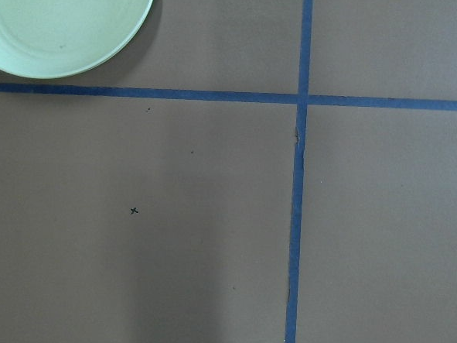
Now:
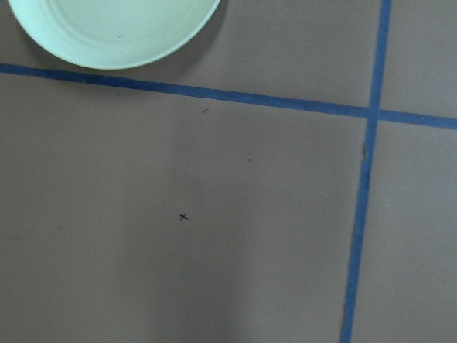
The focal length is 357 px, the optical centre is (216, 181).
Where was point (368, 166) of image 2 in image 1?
[301, 149]
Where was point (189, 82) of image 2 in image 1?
[131, 84]
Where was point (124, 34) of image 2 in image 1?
[66, 44]
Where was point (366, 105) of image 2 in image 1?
[296, 92]
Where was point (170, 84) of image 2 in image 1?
[113, 87]
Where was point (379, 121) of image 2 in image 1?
[308, 106]
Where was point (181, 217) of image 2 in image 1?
[131, 211]
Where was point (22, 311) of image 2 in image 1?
out of view
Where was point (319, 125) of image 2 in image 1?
[254, 114]
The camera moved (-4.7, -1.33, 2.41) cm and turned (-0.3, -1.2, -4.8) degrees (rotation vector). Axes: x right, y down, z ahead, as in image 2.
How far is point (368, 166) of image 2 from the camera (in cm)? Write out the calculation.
Same point in image 1: (301, 149)
Lens distortion: small
Without the rotation = (301, 149) rotated by (0.3, 1.2, 4.8) degrees = (311, 155)
Disparity in x = 311 - 368 = -57 px
Pixels from centre = 311 - 216 = 95 px
Depth = (focal length * move right - pixels from centre * move ahead) / disparity = (357 * (-4.7) - 95 * 2.41) / (-57) = (-1677.9 - 228.95) / (-57) = -1906.85 / (-57) = 33.5 cm
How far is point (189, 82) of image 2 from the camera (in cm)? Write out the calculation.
Same point in image 1: (131, 84)
Lens distortion: small
Without the rotation = (131, 84) rotated by (0.3, 1.2, 4.8) degrees = (147, 76)
Disparity in x = 147 - 189 = -42 px
Pixels from centre = 147 - 216 = -69 px
Depth = (focal length * move right - pixels from centre * move ahead) / disparity = (357 * (-4.7) - (-69) * 2.41) / (-42) = (-1677.9 - (-166.29)) / (-42) = -1511.61 / (-42) = 36.0 cm
